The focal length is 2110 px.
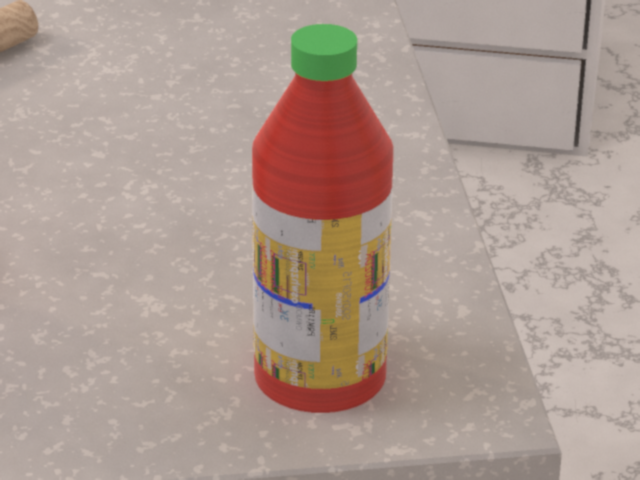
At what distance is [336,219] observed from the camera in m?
0.961

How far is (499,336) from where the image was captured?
1077mm

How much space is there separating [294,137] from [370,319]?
10.5cm

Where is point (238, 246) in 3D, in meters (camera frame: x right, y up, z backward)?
(-0.044, -0.004, -1.144)

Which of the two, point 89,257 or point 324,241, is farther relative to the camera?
point 89,257

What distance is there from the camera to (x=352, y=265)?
3.211 ft

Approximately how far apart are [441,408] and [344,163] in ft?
0.482

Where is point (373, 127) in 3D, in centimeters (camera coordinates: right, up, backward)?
(2.4, 5.1, -96.3)

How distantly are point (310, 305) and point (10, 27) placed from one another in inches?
16.09

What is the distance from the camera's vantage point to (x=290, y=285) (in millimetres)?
985

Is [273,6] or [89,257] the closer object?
[89,257]

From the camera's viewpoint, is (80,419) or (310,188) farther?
(80,419)

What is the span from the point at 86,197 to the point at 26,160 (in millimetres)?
55

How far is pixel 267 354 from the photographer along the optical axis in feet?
3.341

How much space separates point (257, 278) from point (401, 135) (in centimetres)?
26.5

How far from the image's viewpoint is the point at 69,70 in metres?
1.306

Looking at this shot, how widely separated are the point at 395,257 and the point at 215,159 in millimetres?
142

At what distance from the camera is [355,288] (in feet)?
3.238

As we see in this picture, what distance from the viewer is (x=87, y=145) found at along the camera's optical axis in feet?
4.039

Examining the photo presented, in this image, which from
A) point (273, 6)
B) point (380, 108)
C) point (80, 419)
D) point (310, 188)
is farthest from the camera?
point (273, 6)

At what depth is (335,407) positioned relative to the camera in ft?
3.352

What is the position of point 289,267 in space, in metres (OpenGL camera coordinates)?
(-0.014, -0.013, -0.980)

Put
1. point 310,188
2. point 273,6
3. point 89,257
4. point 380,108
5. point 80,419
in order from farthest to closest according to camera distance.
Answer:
point 273,6, point 380,108, point 89,257, point 80,419, point 310,188
